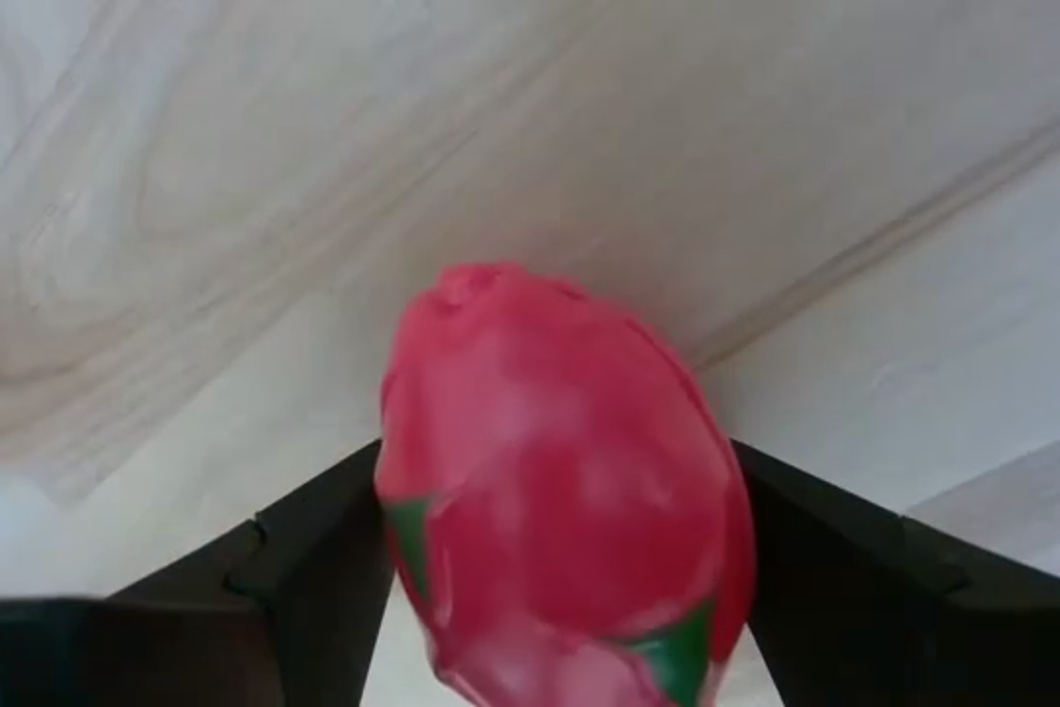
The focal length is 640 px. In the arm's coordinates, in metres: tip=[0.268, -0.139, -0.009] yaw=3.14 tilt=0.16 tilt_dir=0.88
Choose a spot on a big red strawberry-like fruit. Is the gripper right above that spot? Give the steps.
Big red strawberry-like fruit: at (554, 489)
Where the gripper would land: (560, 469)
Error right in the picture ≈ -0.001 m
Error up in the picture ≈ 0.022 m (measured in the arm's xy plane; from this camera angle, the point appears below the landing spot)
Picture right, in the arm's axes = (cos(yaw), sin(yaw)) = (cos(3.14), sin(3.14)) = (-1.000, 0.002)
Picture up, in the arm's axes = (-sin(yaw), cos(yaw)) = (-0.002, -1.000)
Move = error right × picture right + error up × picture up = -0.001 × (-1.000, 0.002) + 0.022 × (-0.002, -1.000) = (0.001, -0.022) m
Target = tip + move = (0.268, -0.139) + (0.001, -0.022) = (0.269, -0.161) m
Distance to move = √(0.001² + (-0.022)²) = 0.022 m
Lined up (within 0.02 m)? 0.022 ≥ 0.02, so no
